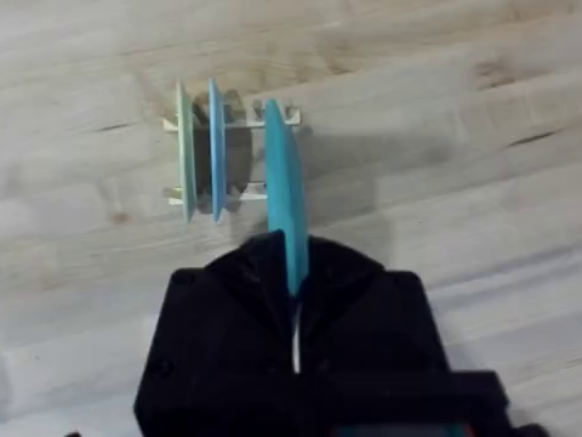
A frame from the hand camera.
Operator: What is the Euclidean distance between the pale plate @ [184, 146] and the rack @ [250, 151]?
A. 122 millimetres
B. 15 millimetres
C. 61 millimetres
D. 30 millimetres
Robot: A.
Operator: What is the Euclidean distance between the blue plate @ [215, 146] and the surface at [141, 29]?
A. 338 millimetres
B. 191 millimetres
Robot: B.
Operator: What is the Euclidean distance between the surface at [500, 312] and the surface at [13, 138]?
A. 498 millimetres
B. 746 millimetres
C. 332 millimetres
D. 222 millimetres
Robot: A.
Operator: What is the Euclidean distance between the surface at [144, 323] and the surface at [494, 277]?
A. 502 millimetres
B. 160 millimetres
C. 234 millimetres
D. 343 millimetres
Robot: D.
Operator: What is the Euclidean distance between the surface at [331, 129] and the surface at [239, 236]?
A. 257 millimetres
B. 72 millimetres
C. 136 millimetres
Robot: C.
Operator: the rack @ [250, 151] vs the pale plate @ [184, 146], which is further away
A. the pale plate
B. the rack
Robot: B.
